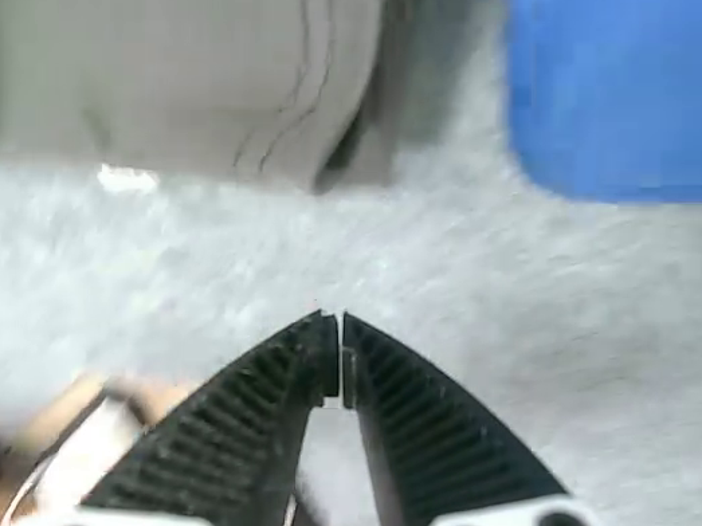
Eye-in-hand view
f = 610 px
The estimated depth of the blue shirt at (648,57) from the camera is 12.1 centimeters.
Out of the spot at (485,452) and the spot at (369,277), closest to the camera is the spot at (485,452).
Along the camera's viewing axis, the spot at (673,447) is 22.5 centimeters out.
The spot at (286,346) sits 12.1 centimeters from the camera.
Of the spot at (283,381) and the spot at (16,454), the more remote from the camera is the spot at (16,454).
